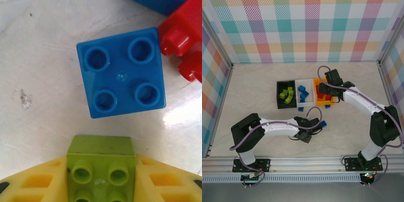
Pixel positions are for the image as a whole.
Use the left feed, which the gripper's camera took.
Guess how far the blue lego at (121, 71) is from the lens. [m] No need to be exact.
0.06 m.

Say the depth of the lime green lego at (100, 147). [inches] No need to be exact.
3 in.

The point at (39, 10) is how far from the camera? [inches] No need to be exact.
3 in.

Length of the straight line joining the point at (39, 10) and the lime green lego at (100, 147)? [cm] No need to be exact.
7 cm.

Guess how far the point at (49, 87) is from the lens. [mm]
88 mm.

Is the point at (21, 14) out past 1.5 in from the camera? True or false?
True.

